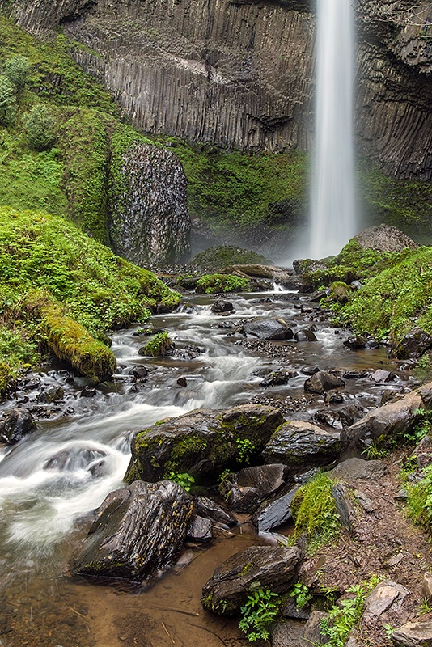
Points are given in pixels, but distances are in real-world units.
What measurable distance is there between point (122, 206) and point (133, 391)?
17875 millimetres

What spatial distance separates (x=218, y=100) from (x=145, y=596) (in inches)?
1399

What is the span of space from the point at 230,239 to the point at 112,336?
21.6 metres

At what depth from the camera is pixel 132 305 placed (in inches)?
496

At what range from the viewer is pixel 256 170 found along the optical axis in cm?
3403

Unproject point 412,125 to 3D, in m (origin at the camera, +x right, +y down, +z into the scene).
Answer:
(13.50, -13.61, 31.97)

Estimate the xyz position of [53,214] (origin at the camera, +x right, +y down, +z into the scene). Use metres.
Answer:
(-6.94, -4.65, 19.88)

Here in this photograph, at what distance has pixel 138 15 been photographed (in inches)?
1353

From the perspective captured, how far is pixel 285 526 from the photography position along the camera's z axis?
4.26m

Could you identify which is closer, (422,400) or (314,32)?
(422,400)

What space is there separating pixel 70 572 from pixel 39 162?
72.1 ft

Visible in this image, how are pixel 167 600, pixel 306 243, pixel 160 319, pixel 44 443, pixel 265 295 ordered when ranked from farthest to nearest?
pixel 306 243 → pixel 265 295 → pixel 160 319 → pixel 44 443 → pixel 167 600

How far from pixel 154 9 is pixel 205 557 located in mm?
39765

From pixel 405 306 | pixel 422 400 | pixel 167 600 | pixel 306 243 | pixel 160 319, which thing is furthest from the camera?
pixel 306 243

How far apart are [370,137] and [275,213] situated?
30.2ft

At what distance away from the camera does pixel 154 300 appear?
14.2m

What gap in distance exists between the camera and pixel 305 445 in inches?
201

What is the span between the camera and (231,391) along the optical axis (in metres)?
7.83

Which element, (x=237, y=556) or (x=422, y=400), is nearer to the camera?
(x=237, y=556)

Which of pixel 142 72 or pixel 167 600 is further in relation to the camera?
pixel 142 72

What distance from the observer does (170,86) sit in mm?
33062

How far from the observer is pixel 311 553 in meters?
3.45

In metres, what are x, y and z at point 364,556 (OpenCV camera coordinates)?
(1.02, 1.60, 3.19)
